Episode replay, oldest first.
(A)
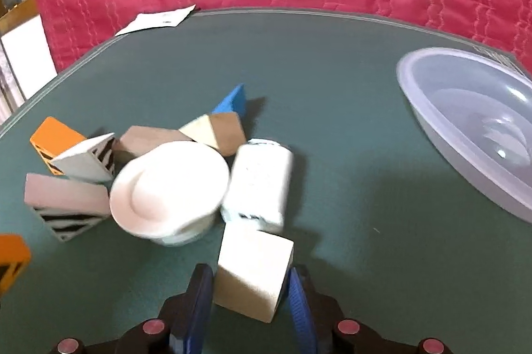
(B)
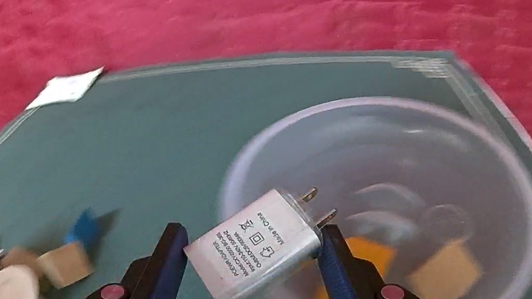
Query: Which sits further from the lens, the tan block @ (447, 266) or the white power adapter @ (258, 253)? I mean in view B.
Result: tan block
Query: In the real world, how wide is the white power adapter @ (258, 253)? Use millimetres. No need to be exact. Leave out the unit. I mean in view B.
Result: 29
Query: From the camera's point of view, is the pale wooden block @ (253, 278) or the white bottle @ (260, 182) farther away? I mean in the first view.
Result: white bottle
